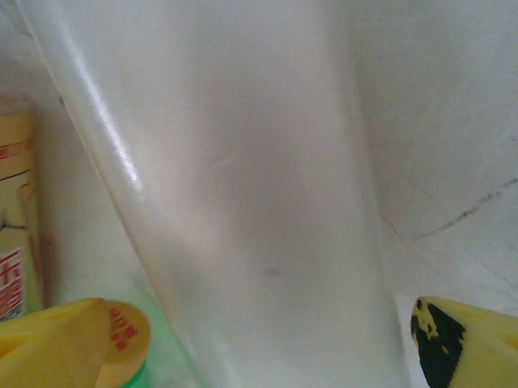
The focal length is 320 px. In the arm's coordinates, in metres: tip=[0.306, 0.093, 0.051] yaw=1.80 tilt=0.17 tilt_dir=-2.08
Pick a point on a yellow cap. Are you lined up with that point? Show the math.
Yellow cap: at (130, 339)
Going straight down, the gripper lands at: (271, 249)
Gap right in the image ≈ -0.050 m
Gap up in the image ≈ -0.025 m
Image right, in the arm's axes = (cos(yaw), sin(yaw)) = (cos(1.80), sin(1.80)) = (-0.227, 0.974)
Image up, in the arm's axes = (-sin(yaw), cos(yaw)) = (-0.974, -0.227)
Move = gap right * image right + gap up * image up = -0.050 * (-0.227, 0.974) + (-0.025) * (-0.974, -0.227) = (0.036, -0.043) m
Goal = tip + move = (0.306, 0.093) + (0.036, -0.043) = (0.342, 0.050) m
Length of the move = sqrt(0.036^2 + (-0.043)^2) = 0.056 m
Lined up (within 0.02 m)? 0.056 >= 0.02, so no
